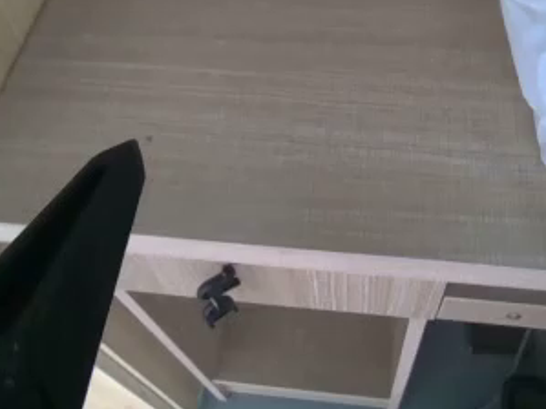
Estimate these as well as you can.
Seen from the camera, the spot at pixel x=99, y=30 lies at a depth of 0.463 meters.
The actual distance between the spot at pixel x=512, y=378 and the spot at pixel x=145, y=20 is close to 0.856 meters.
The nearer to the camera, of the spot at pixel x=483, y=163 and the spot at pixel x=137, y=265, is the spot at pixel x=483, y=163.
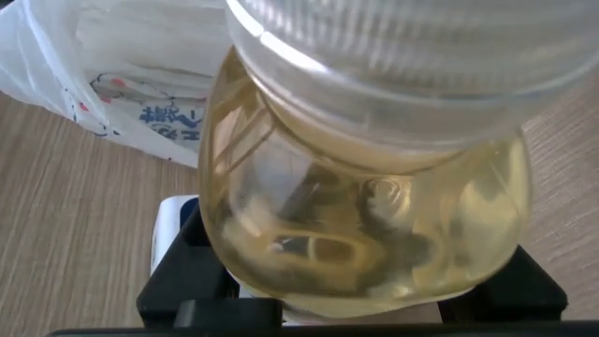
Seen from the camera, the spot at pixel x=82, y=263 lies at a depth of 0.208 meters.
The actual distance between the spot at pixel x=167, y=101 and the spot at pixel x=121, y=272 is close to 0.190 meters.
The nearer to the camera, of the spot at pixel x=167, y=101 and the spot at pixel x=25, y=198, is the spot at pixel x=25, y=198.
